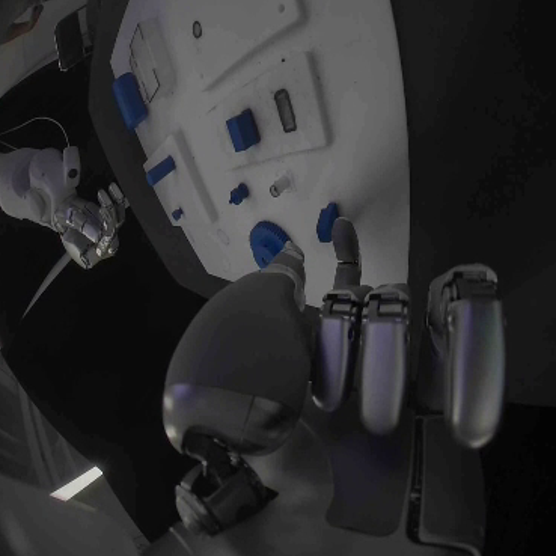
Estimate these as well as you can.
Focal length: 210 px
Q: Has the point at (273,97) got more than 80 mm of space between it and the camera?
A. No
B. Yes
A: B
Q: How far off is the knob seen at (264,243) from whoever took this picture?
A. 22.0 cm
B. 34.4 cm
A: A
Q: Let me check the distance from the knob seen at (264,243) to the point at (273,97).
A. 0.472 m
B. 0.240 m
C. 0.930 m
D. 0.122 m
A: D
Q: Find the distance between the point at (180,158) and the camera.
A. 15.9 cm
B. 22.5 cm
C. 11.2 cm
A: B
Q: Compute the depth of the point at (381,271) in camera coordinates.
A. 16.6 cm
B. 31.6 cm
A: A
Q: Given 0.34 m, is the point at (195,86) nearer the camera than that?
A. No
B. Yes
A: B
